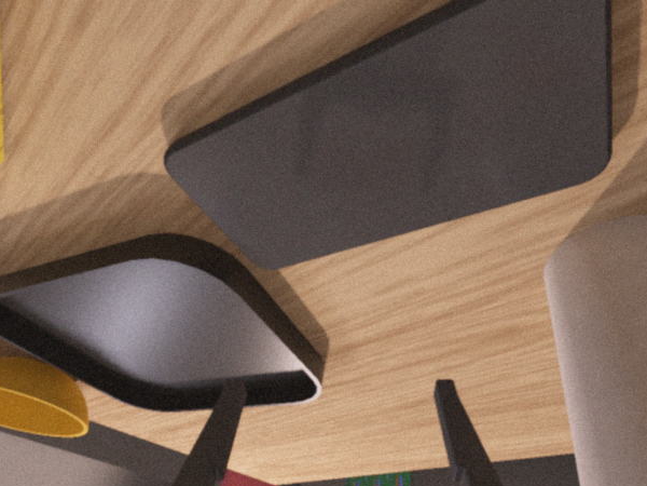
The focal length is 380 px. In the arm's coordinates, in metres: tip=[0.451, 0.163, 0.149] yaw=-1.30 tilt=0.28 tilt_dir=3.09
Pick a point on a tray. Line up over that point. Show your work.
Tray: pixel (160, 325)
Where the gripper would land: (354, 248)
Error right in the image ≈ -0.124 m
Error up in the image ≈ -0.079 m
Image right, in the arm's axes = (cos(yaw), sin(yaw)) = (cos(-1.30), sin(-1.30)) = (0.267, -0.964)
Image up, in the arm's axes = (-sin(yaw), cos(yaw)) = (0.964, 0.267)
Move = error right * image right + error up * image up = -0.124 * (0.267, -0.964) + (-0.079) * (0.964, 0.267) = (-0.109, 0.098) m
Target = tip + move = (0.451, 0.163) + (-0.109, 0.098) = (0.342, 0.261) m
Distance to move = sqrt((-0.109)^2 + 0.098^2) = 0.147 m
Lined up to begin with (within 0.02 m)? 0.147 >= 0.02, so no
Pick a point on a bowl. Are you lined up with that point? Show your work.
Bowl: pixel (42, 389)
Where the gripper would land: (354, 248)
Error right in the image ≈ -0.229 m
Error up in the image ≈ -0.144 m
Image right, in the arm's axes = (cos(yaw), sin(yaw)) = (cos(-1.30), sin(-1.30)) = (0.267, -0.964)
Image up, in the arm's axes = (-sin(yaw), cos(yaw)) = (0.964, 0.267)
Move = error right * image right + error up * image up = -0.229 * (0.267, -0.964) + (-0.144) * (0.964, 0.267) = (-0.200, 0.182) m
Target = tip + move = (0.451, 0.163) + (-0.200, 0.182) = (0.251, 0.345) m
Distance to move = sqrt((-0.200)^2 + 0.182^2) = 0.270 m
Lined up (within 0.02 m)? 0.270 >= 0.02, so no
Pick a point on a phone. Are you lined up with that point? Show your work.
Phone: pixel (411, 131)
Where the gripper would land: (354, 248)
Error right in the image ≈ 0.019 m
Error up in the image ≈ 0.064 m
Image right, in the arm's axes = (cos(yaw), sin(yaw)) = (cos(-1.30), sin(-1.30)) = (0.267, -0.964)
Image up, in the arm's axes = (-sin(yaw), cos(yaw)) = (0.964, 0.267)
Move = error right * image right + error up * image up = 0.019 * (0.267, -0.964) + 0.064 * (0.964, 0.267) = (0.067, -0.001) m
Target = tip + move = (0.451, 0.163) + (0.067, -0.001) = (0.518, 0.162) m
Distance to move = sqrt(0.067^2 + (-0.001)^2) = 0.067 m
Lined up (within 0.02 m)? 0.067 >= 0.02, so no
